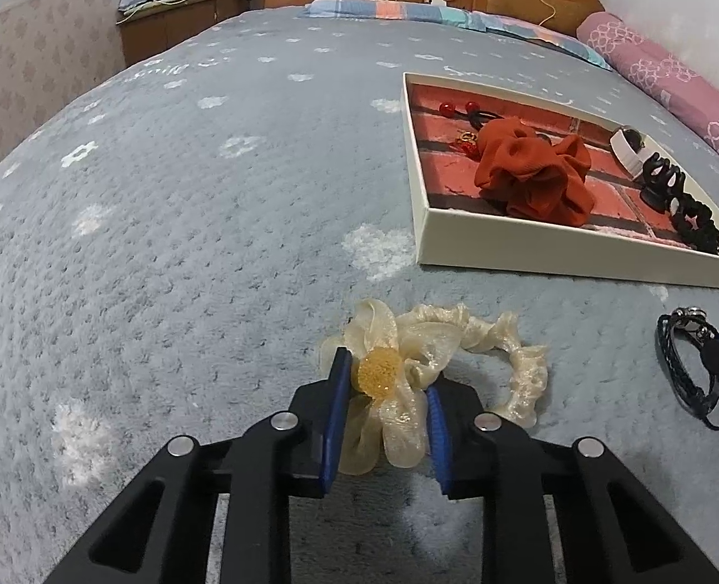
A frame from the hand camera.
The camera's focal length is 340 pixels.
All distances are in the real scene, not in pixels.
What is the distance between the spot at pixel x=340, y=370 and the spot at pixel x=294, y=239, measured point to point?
about 9.6 centimeters
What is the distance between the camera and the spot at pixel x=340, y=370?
about 10.3 centimeters
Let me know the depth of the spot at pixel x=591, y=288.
about 16.4 centimeters
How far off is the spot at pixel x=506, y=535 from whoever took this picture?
about 4.5 centimeters
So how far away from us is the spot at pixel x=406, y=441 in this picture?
about 10.0 centimeters
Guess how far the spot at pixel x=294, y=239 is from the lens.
about 17.8 centimeters
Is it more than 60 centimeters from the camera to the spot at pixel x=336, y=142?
no
